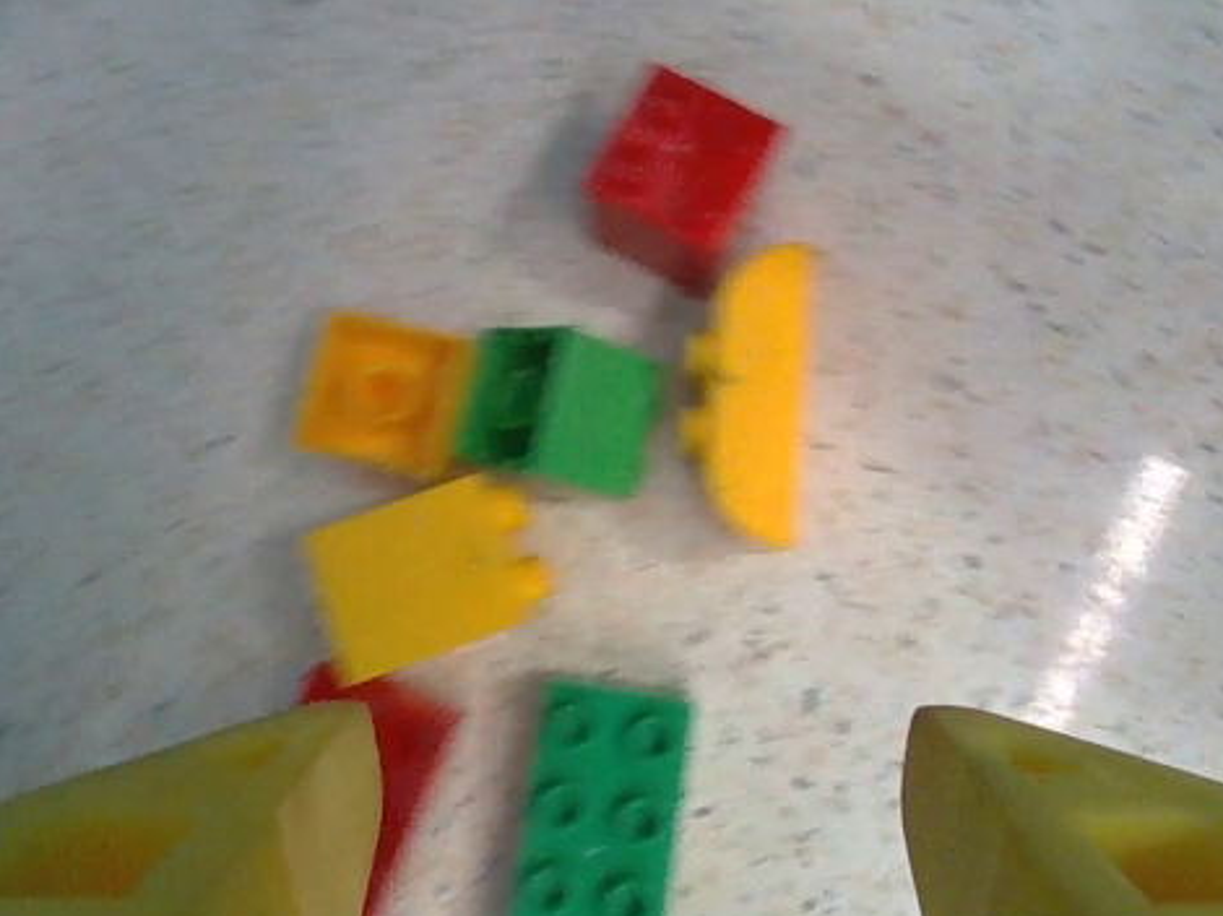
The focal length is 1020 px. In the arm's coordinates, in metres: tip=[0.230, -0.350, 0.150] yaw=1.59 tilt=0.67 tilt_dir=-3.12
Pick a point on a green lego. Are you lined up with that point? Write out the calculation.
Green lego: pixel (597, 857)
Where the gripper would land, going straight down: (640, 661)
Offset right in the image ~ -0.009 m
Offset up in the image ~ -0.039 m
Image right, in the arm's axes = (cos(yaw), sin(yaw)) = (cos(1.59), sin(1.59)) = (-0.019, 1.000)
Image up, in the arm's axes = (-sin(yaw), cos(yaw)) = (-1.000, -0.019)
Move = offset right * image right + offset up * image up = -0.009 * (-0.019, 1.000) + (-0.039) * (-1.000, -0.019) = (0.039, -0.008) m
New position = tip + move = (0.230, -0.350) + (0.039, -0.008) = (0.269, -0.358) m
Length of the move = sqrt(0.039**2 + (-0.008)**2) = 0.040 m
Lined up (within 0.02 m)? 0.040 >= 0.02, so no
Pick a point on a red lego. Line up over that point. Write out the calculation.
Red lego: pixel (677, 175)
Where the gripper would land, going straight down: (640, 661)
Offset right in the image ~ 0.008 m
Offset up in the image ~ 0.098 m
Image right, in the arm's axes = (cos(yaw), sin(yaw)) = (cos(1.59), sin(1.59)) = (-0.019, 1.000)
Image up, in the arm's axes = (-sin(yaw), cos(yaw)) = (-1.000, -0.019)
Move = offset right * image right + offset up * image up = 0.008 * (-0.019, 1.000) + 0.098 * (-1.000, -0.019) = (-0.098, 0.006) m
New position = tip + move = (0.230, -0.350) + (-0.098, 0.006) = (0.132, -0.344) m
Length of the move = sqrt((-0.098)**2 + 0.006**2) = 0.098 m
Lined up to begin with (within 0.02 m)? 0.098 >= 0.02, so no
